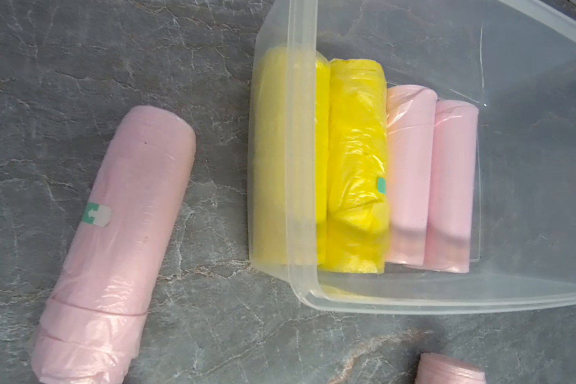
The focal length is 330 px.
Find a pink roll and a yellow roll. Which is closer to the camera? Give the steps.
Pink roll: pixel (96, 305), depth ~ 16.2 cm
Yellow roll: pixel (356, 202), depth ~ 22.0 cm
Comparison: 16.2 < 22.0
Answer: pink roll
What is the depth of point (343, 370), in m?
0.272
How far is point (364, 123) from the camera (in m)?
0.225
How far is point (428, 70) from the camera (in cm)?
32.8
